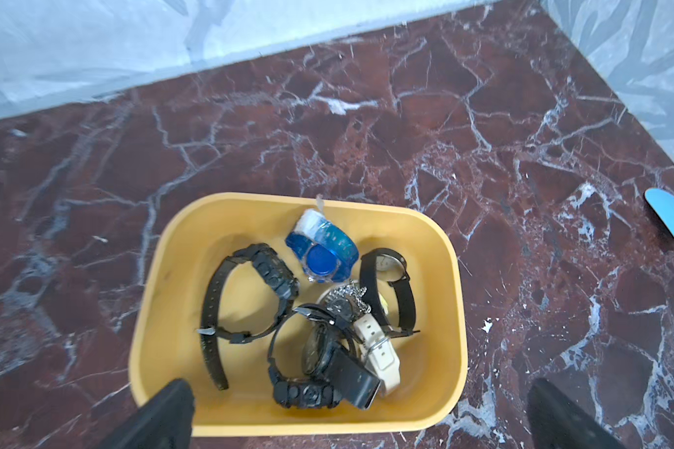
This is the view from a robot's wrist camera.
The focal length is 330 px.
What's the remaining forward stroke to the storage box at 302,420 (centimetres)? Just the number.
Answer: 8.5
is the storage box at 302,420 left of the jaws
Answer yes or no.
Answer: yes
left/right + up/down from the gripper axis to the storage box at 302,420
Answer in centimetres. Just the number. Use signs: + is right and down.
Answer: (-4.4, 14.4)
